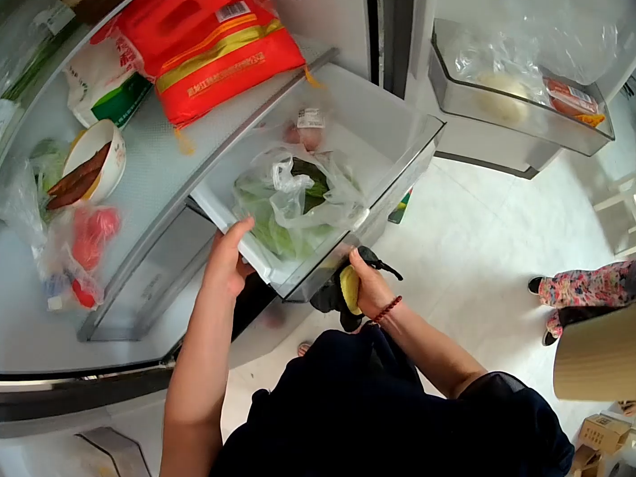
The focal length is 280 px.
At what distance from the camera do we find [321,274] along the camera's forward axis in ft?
1.560

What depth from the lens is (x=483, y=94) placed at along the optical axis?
0.259 meters

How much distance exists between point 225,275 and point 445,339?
13.72 inches

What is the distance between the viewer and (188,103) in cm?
36.0

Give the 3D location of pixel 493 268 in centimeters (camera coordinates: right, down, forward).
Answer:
(97.6, 16.8, 130.1)

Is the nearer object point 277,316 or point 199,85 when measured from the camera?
point 199,85

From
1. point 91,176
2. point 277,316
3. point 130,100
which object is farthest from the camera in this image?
point 277,316

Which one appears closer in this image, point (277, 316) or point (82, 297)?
point (82, 297)

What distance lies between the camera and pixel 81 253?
31.8 centimetres

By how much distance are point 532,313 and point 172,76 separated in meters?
1.881

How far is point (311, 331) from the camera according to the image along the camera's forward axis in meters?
1.486

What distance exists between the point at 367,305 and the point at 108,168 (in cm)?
51.3

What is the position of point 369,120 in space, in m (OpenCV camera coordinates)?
(0.103, -0.233, 0.508)

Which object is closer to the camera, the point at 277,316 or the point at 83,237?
the point at 83,237

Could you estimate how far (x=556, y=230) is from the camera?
133.1cm

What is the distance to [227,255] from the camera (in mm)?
358

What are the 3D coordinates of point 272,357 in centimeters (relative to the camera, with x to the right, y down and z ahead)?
(-23.7, 63.3, 136.0)

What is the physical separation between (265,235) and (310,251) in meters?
0.094

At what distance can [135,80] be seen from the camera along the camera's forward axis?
406mm

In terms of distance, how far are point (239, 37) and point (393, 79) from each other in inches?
10.33

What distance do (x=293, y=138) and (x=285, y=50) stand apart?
0.211m

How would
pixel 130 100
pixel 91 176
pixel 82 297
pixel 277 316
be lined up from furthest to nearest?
1. pixel 277 316
2. pixel 130 100
3. pixel 91 176
4. pixel 82 297

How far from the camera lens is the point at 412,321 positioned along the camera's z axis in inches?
16.56
